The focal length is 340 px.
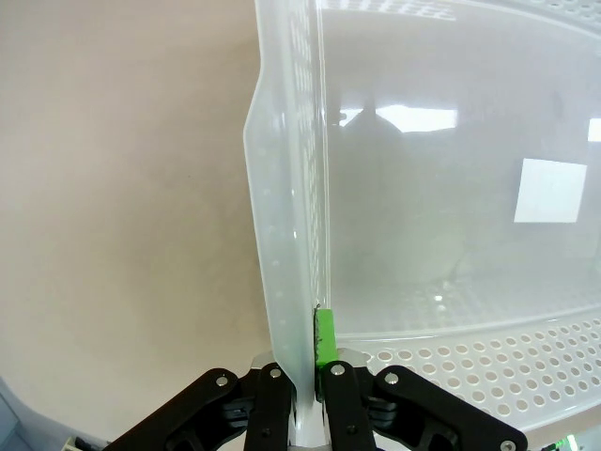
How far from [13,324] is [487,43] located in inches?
17.47

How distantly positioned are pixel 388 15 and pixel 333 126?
58 mm

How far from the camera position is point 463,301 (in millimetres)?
183

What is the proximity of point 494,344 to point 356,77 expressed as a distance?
173 mm

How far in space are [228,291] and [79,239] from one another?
0.362 ft

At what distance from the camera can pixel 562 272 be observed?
171mm

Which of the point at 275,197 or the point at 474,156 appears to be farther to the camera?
the point at 474,156

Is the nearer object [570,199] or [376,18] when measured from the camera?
[376,18]

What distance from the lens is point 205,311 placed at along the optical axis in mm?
207

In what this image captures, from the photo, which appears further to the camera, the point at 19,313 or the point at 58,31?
the point at 19,313

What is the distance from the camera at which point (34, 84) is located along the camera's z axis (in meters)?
0.15

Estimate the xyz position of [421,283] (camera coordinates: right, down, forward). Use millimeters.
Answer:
(67, 29, 179)

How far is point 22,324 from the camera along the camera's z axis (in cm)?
24.8

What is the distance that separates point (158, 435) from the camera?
73 millimetres

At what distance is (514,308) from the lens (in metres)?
0.18

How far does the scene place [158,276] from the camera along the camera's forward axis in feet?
0.66

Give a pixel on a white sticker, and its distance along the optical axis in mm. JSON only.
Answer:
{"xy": [548, 191], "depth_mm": 151}

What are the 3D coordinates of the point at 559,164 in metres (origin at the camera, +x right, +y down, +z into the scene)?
(0.140, -0.035, 0.145)
